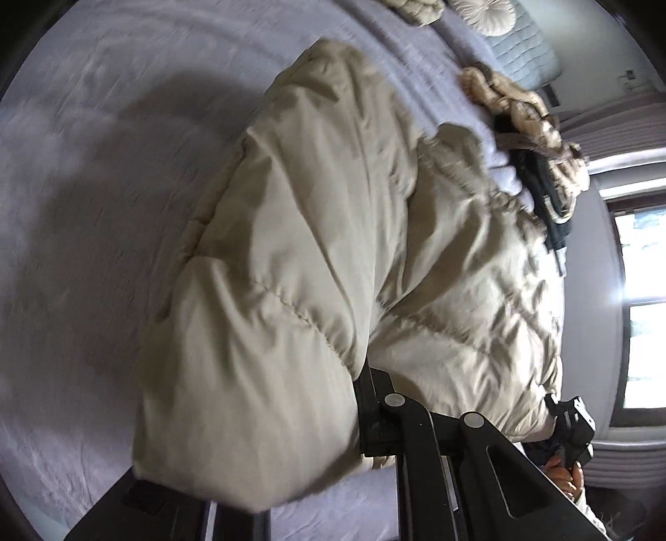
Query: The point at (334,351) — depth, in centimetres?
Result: 8.3 centimetres.
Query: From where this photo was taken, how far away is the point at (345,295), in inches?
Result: 3.5 inches.
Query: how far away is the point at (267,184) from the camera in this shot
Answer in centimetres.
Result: 8.0 centimetres.
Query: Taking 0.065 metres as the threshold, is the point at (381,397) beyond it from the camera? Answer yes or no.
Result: Yes.
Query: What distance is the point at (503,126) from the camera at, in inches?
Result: 18.9 inches.
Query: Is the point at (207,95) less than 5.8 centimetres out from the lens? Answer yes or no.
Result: No.
